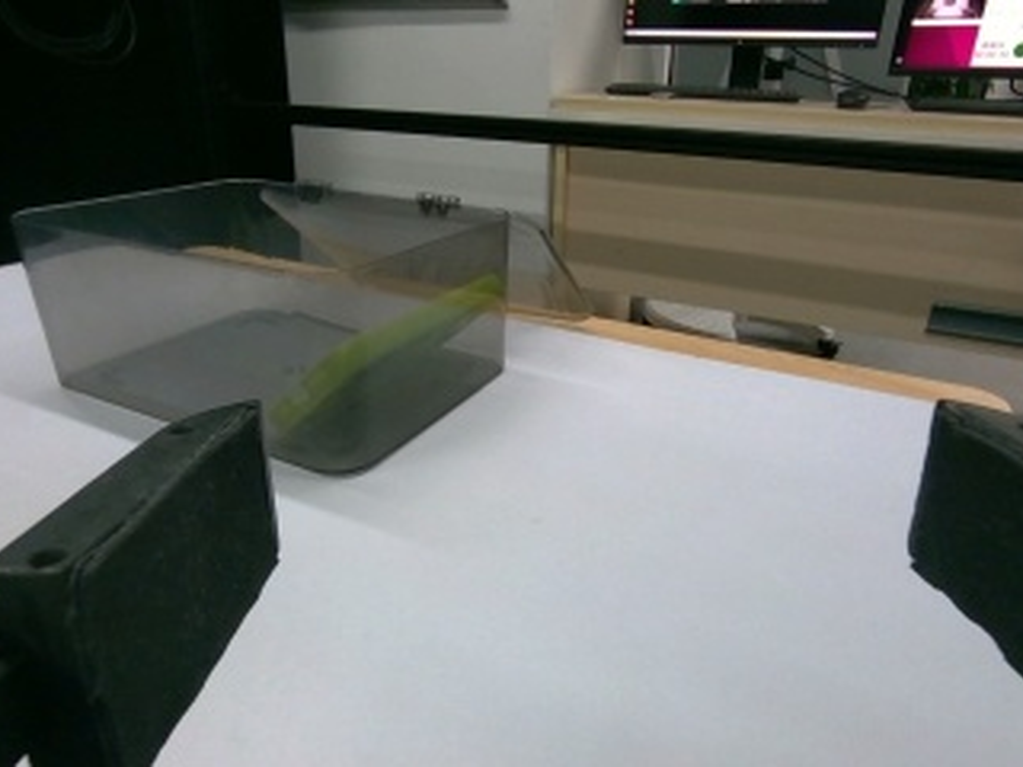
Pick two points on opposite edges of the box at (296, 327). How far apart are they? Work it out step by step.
Real size ≈ 25.4 cm
Edges: (42, 318), (502, 335)
Apparent size = √((502 − 42)² + (335 − 318)²) = 460 px
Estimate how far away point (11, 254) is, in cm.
136.9
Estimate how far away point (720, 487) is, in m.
0.33
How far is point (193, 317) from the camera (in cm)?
32.3
